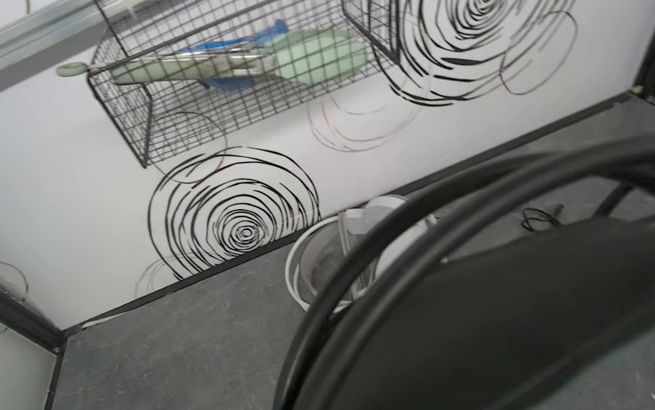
**Question:** In the actual world, the surface at (172, 65) is how far from the surface at (250, 303)?
**Answer:** about 0.383 m

**Question:** Compared with the surface at (86, 185), is the surface at (287, 211) closer to the camera? (Y/N)
**Answer:** N

**Question:** camera distance: the surface at (250, 303) less than the surface at (172, 65)? (Y/N)
**Answer:** N

**Question:** Is it more than 0.2 m from the camera to the surface at (22, 219)? (Y/N)
**Answer:** Y

**Question:** nearer the camera? the surface at (123, 163) or the surface at (235, 241)
**Answer:** the surface at (123, 163)

